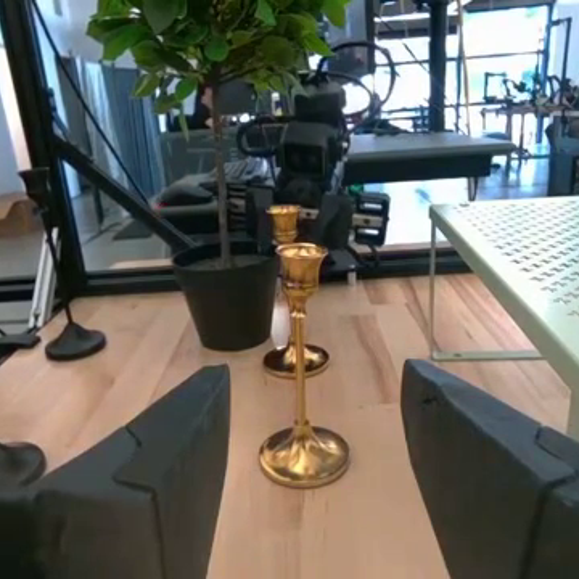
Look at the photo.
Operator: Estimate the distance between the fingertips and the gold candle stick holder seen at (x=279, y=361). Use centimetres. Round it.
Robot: 43 centimetres in a straight line.
